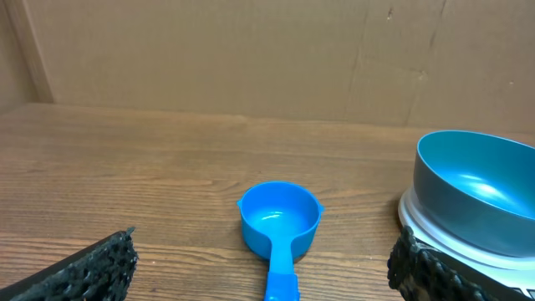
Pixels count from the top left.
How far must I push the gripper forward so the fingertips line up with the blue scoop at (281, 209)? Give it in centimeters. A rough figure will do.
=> 20 centimeters.
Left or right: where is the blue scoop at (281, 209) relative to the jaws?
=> Right.
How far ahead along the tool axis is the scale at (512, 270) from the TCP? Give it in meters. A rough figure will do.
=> 0.11 meters.
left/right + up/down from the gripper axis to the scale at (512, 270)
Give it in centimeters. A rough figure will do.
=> Right 23 centimeters, down 14 centimeters.
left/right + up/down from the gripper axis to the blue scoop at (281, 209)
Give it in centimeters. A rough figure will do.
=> Right 2 centimeters, down 14 centimeters.
